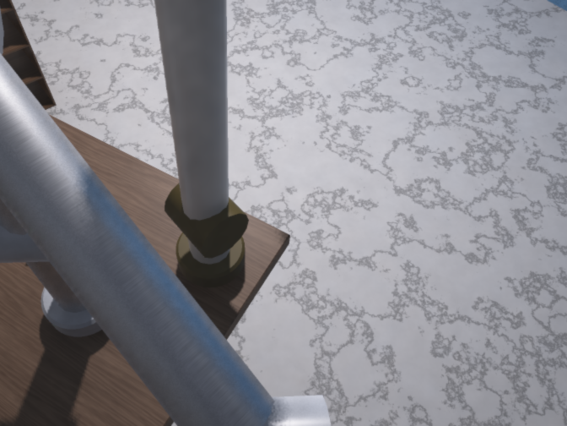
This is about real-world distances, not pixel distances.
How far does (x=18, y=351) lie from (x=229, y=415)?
0.461 m

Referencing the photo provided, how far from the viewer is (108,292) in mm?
297

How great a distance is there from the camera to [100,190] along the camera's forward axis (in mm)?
317

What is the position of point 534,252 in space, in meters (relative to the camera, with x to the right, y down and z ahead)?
(0.785, 0.123, 1.621)

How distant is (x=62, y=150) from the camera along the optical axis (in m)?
0.311

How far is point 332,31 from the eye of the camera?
7.279ft

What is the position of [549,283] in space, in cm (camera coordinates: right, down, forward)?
(80.0, 21.3, 156.1)

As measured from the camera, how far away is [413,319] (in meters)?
1.466

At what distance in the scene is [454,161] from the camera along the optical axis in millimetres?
1819

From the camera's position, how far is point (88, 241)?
11.68 inches

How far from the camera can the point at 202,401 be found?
0.977ft

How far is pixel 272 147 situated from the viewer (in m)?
1.812

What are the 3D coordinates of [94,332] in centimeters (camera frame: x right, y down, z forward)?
(-25.3, 15.9, 64.4)
